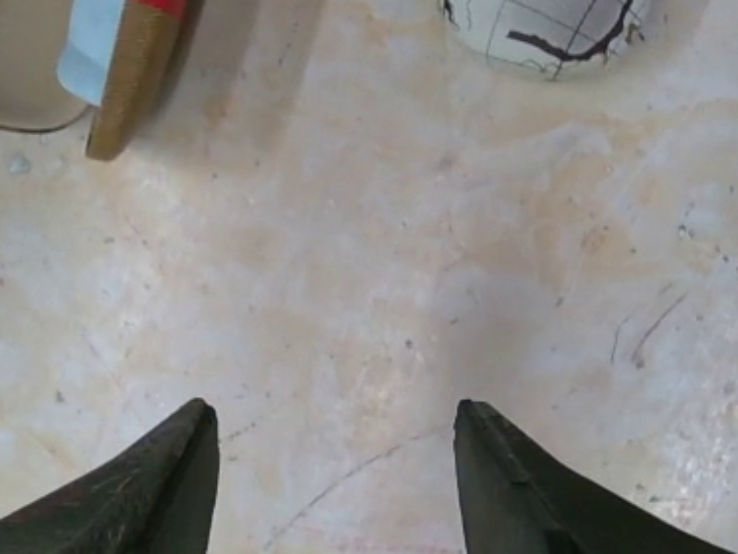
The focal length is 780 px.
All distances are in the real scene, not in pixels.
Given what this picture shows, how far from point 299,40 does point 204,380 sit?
0.12m

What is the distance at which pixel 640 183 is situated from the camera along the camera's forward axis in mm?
239

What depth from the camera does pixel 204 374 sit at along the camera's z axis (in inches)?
10.94

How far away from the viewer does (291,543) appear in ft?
0.90

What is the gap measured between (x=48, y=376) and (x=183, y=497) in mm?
206

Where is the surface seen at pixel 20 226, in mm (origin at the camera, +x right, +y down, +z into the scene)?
(-133, -19, 294)

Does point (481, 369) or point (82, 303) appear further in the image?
point (82, 303)

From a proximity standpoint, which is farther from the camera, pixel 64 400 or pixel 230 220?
pixel 64 400

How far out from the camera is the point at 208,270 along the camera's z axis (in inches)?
10.86

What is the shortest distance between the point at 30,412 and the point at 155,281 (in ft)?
0.25

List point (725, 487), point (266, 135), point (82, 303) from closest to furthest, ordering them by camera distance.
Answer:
point (725, 487), point (266, 135), point (82, 303)

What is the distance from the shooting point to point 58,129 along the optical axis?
0.891 feet

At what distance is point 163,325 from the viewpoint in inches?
11.07

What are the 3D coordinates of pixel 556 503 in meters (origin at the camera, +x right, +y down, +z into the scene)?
(0.023, 0.027, 0.092)

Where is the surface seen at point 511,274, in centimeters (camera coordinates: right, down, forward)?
(4.6, -0.1, 25.0)

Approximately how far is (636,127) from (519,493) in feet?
0.56

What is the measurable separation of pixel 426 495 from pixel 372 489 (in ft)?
0.06

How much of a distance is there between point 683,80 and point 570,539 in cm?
19.1

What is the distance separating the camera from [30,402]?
29.7 centimetres

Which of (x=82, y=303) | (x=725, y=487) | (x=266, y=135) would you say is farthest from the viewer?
(x=82, y=303)

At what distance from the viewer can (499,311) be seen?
0.25 metres

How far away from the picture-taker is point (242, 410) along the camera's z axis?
27.5cm
